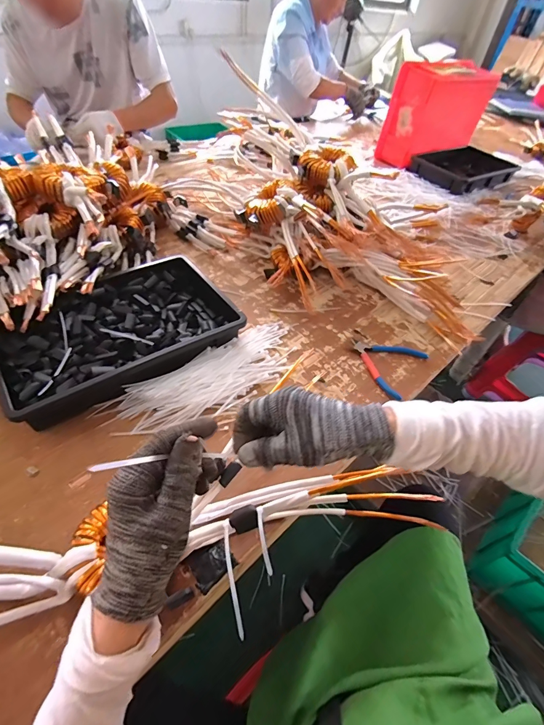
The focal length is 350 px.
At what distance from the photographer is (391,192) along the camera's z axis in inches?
46.15

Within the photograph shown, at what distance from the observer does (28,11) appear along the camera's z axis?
1016 millimetres

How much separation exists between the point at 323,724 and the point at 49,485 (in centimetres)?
42.2

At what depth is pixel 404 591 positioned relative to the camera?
0.54 meters

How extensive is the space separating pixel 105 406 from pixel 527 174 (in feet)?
5.61

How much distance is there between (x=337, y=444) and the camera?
0.28 m

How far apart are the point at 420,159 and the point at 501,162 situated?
423 mm

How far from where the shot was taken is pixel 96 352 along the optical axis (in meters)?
0.54

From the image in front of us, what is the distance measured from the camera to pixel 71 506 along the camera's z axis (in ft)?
1.44

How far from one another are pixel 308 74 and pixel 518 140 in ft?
3.64

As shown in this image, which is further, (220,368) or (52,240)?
(52,240)

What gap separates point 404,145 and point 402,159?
0.05 metres

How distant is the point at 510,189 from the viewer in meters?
1.31

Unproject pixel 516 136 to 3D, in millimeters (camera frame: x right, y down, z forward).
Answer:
(1238, -1142, 1766)

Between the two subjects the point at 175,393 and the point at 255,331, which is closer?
the point at 175,393

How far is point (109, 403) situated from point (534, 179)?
5.554ft

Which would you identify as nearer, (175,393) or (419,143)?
(175,393)

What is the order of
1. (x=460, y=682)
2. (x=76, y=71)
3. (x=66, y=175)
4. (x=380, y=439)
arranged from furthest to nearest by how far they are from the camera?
(x=76, y=71) > (x=66, y=175) > (x=460, y=682) > (x=380, y=439)

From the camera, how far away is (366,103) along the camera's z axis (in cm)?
166.9

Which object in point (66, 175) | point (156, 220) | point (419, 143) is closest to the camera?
point (66, 175)

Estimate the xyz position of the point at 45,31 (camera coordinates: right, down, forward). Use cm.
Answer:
(-68.2, -99.7, 105.1)

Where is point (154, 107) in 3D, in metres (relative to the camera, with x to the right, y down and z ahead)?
(-0.400, -0.865, 1.183)

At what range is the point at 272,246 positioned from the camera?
33.12 inches
